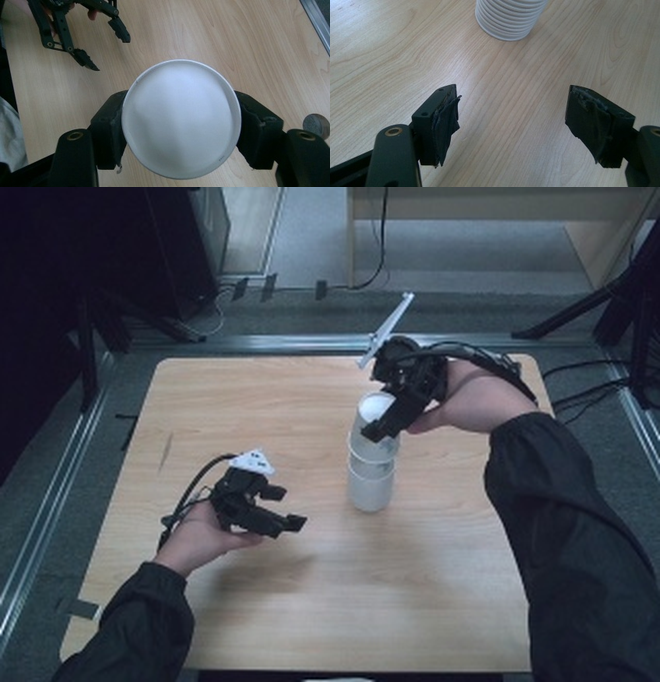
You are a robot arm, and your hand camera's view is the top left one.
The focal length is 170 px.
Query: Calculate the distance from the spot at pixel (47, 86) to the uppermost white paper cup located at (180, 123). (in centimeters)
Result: 33.9
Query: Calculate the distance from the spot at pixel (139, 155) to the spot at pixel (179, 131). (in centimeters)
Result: 2.1
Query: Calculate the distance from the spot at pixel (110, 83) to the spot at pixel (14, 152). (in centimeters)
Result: 20.7
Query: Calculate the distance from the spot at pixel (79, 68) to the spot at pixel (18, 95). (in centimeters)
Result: 12.6
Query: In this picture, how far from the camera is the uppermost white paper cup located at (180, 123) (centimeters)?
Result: 7.9
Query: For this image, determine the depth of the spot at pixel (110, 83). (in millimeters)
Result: 322
